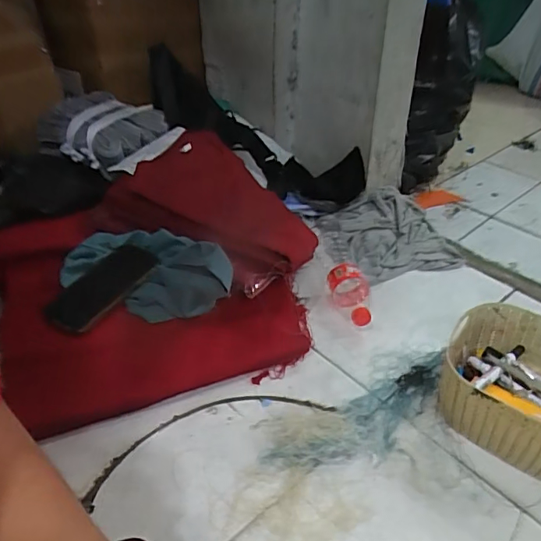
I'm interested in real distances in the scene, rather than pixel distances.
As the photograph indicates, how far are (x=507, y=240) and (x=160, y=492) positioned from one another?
100.0 cm

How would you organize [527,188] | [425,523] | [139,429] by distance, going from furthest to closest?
1. [527,188]
2. [139,429]
3. [425,523]

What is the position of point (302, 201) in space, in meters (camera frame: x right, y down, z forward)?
(0.069, -0.151, 1.051)

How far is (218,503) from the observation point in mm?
575

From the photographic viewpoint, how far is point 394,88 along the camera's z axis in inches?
37.47

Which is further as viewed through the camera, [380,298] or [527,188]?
[527,188]

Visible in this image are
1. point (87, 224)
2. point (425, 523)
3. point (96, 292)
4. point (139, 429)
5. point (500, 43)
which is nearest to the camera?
point (425, 523)

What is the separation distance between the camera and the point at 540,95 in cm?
191.5

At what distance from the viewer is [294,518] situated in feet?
1.829

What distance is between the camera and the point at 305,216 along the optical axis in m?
1.063

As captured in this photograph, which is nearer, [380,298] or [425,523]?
[425,523]

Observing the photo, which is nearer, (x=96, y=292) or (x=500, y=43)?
(x=96, y=292)

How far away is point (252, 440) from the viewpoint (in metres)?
0.640

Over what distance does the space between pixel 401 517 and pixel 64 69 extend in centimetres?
113.7

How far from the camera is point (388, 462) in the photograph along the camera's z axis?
607 mm

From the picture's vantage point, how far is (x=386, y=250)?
95.0cm

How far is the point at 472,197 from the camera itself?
4.397 ft

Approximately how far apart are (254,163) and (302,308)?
0.366 metres

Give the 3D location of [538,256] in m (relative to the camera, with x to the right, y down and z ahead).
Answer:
(0.638, -0.034, 1.143)

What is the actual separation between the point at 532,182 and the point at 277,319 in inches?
41.39

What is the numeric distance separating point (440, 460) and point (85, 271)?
1.866 ft

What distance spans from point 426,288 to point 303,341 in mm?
290

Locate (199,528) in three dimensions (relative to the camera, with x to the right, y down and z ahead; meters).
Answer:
(-0.082, 0.296, 0.551)
